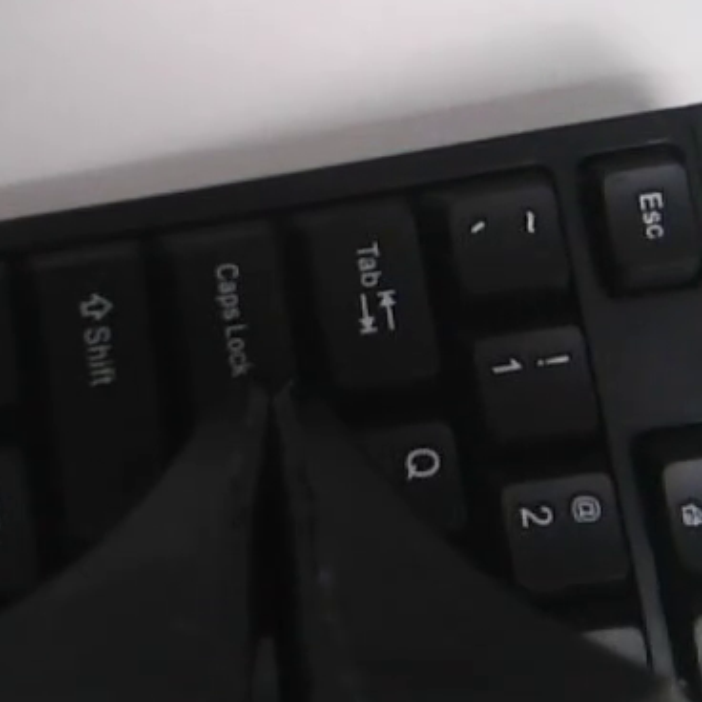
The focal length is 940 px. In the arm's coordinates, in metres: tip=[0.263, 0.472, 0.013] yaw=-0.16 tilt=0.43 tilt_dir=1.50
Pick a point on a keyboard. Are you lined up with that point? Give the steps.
Keyboard: pixel (554, 325)
Going straight down, the gripper lands at: (271, 467)
Gap right in the picture ≈ 0.038 m
Gap up in the picture ≈ 0.023 m
Picture right, in the arm's axes = (cos(yaw), sin(yaw)) = (cos(-0.16), sin(-0.16)) = (0.987, -0.159)
Picture up, in the arm's axes = (-sin(yaw), cos(yaw)) = (0.159, 0.987)
Move = gap right × picture right + gap up × picture up = 0.038 × (0.987, -0.159) + 0.023 × (0.159, 0.987) = (0.041, 0.017) m
Goal = tip + move = (0.263, 0.472) + (0.041, 0.017) = (0.304, 0.489) m
Length of the move = √(0.041² + 0.017²) = 0.044 m
Lined up (within 0.02 m)? 0.044 ≥ 0.02, so no
